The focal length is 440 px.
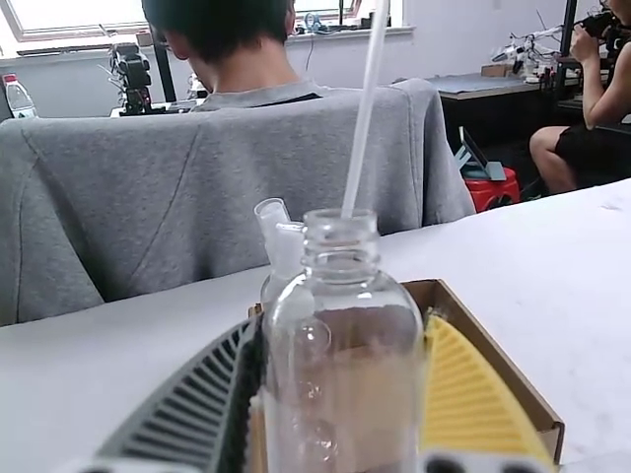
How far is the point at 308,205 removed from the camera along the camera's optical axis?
48.9cm

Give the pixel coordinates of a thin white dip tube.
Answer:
[363,108]

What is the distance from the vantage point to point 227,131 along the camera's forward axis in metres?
0.439

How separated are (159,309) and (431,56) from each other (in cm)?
228.2

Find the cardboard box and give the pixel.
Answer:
[499, 364]

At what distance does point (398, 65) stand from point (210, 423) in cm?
247.1

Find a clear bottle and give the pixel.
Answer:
(339, 335)

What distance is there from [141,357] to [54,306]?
0.159 metres

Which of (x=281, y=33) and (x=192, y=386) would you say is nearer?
(x=192, y=386)

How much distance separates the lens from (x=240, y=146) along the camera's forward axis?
0.448m

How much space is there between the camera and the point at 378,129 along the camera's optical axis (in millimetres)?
458

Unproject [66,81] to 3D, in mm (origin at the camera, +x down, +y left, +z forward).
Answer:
(-712, 1127, 2014)

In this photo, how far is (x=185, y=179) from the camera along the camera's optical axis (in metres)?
0.448

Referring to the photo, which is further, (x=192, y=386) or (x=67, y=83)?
(x=67, y=83)

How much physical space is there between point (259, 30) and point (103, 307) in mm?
359

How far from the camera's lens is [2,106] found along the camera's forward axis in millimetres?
1545

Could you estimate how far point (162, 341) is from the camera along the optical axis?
15.43 inches

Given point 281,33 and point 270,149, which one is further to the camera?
point 281,33

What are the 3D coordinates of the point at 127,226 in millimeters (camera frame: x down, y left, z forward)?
(-13, 194, 459)

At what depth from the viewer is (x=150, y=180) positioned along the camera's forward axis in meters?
0.444
